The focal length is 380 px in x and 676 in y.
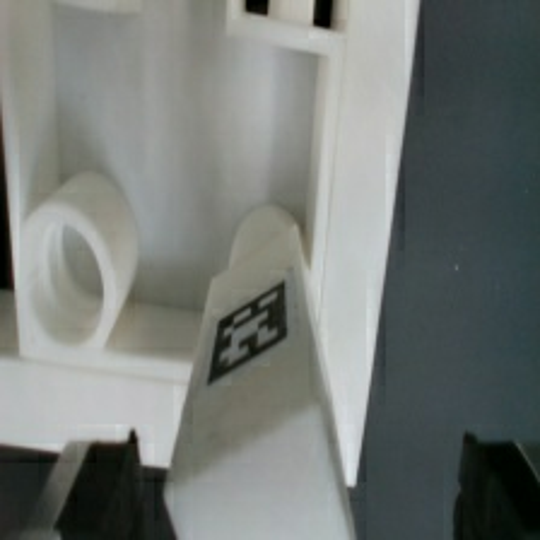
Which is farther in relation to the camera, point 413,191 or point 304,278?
point 413,191

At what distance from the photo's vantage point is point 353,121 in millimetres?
119

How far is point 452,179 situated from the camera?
0.508 feet

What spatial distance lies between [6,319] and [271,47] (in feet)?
0.376

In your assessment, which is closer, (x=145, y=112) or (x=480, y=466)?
(x=480, y=466)

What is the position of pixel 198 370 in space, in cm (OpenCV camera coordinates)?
(-1.9, 1.5, 9.6)

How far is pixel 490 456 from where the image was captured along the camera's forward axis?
0.075 m

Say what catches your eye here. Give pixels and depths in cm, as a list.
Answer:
- white tagged post (247,362): 8.8 cm
- round peg (85,261): 15.2 cm

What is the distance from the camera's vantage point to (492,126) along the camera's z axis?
15.1 centimetres

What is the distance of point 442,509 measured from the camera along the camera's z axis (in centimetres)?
18.7

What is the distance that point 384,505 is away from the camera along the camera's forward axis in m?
0.186

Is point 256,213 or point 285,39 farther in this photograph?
point 256,213

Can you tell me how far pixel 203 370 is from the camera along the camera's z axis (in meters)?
0.095

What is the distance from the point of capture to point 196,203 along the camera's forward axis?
0.495 feet

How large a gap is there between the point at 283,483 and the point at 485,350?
0.136 m

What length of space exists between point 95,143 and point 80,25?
24 millimetres

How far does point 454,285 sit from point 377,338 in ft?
0.114

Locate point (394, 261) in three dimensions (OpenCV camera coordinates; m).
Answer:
(0.051, -0.001, 0.161)
